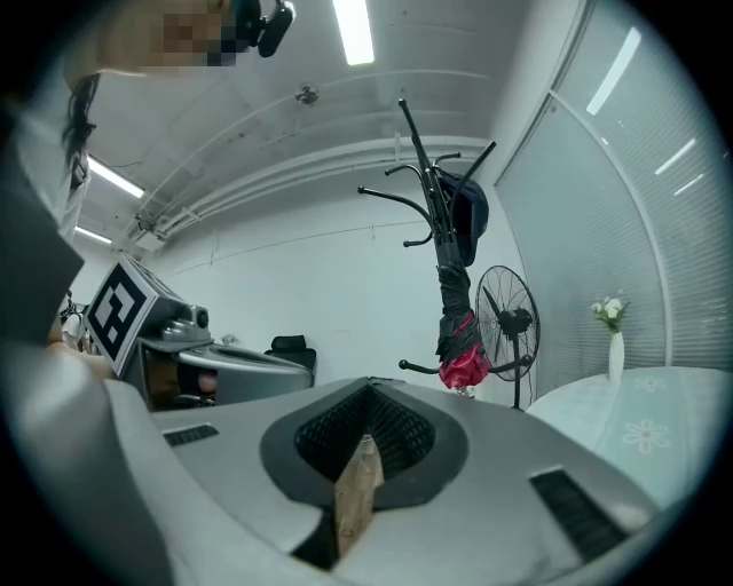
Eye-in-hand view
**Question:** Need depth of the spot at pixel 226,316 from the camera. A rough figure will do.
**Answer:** It's about 1.9 m away.

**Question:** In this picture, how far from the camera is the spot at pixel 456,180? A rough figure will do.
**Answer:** Close to 0.4 m.

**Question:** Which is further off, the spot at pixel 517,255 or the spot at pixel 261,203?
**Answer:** That's the spot at pixel 261,203.

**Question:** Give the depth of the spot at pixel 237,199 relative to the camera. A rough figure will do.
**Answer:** Close to 1.8 m.

